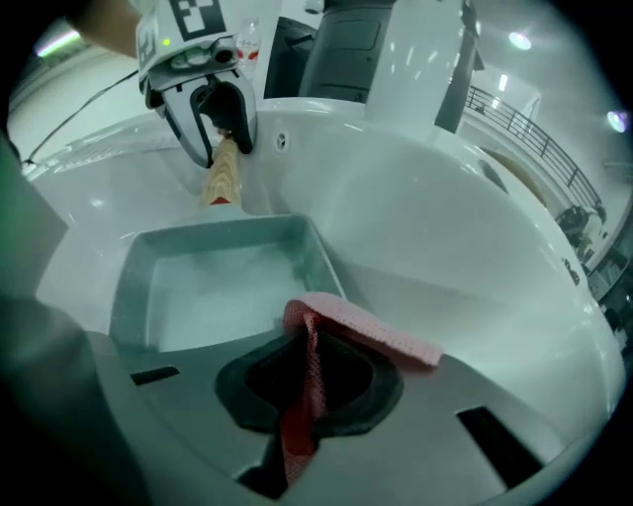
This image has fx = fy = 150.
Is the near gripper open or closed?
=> It is closed on the cloth.
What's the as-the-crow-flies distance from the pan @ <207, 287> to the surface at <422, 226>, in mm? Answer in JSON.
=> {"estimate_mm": 162}
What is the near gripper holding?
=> It is holding a pink cloth.
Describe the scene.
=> A wide-angle wrist camera looks into a glossy white sink containing a square, grey-green pan with a wooden handle. Another robotic gripper with a black-and-white marker is at the far end of the handle, while a pink cloth is in the near gripper. A railing and ceiling lights are visible in the background.
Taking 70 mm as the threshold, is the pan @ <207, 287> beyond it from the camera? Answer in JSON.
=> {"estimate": true}
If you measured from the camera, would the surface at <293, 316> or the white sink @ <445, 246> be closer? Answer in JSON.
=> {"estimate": "white sink @ <445, 246>"}
